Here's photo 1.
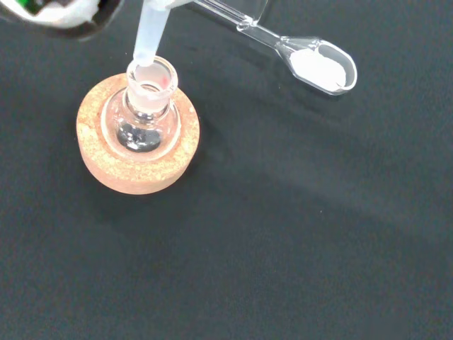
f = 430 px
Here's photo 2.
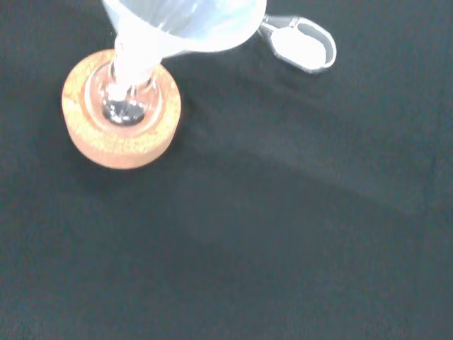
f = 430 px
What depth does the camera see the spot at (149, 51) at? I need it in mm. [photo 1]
217

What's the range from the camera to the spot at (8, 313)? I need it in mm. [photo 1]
257

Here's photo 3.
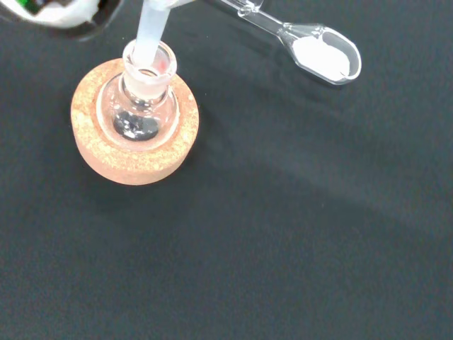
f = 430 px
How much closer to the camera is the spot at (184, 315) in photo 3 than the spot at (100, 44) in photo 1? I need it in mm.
48

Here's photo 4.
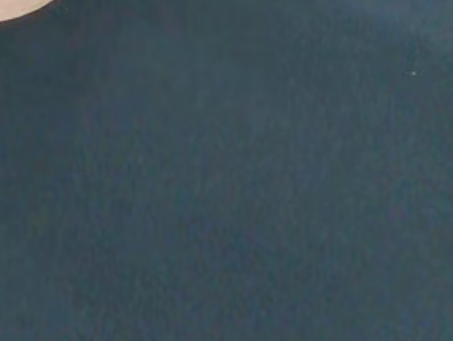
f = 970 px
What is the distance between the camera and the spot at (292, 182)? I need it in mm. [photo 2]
342

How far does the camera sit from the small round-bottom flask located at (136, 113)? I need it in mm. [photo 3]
251

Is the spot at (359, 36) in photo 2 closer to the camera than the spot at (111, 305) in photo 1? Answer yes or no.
no

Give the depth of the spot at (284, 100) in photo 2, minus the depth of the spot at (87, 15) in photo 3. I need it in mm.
50

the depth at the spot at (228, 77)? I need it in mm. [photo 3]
329

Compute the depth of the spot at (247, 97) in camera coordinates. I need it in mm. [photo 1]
342

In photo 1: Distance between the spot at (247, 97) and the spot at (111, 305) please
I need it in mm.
181

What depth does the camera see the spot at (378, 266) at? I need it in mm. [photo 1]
329

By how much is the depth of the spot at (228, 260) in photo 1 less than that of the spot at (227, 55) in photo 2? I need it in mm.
59

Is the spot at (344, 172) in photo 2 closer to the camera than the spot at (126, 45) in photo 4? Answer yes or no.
no

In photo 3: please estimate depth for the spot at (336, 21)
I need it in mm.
372

